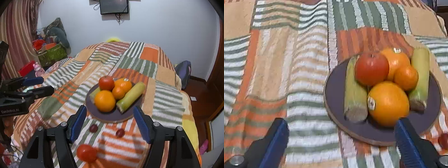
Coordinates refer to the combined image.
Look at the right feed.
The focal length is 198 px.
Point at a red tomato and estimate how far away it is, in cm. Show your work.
Location: (371, 68)
Opposite edges: (354, 72), (389, 68)
Apparent size = √((389 - 354)² + (72 - 68)²) = 35 px
Real size ≈ 5.1 cm
Depth = focal length · real size / apparent size = 198 · 5.1 / 35 = 28.9 cm
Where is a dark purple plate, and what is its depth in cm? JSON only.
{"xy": [336, 107], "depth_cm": 29.9}
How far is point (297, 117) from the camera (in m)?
0.278
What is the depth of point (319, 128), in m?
0.273
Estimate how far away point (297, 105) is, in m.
0.293
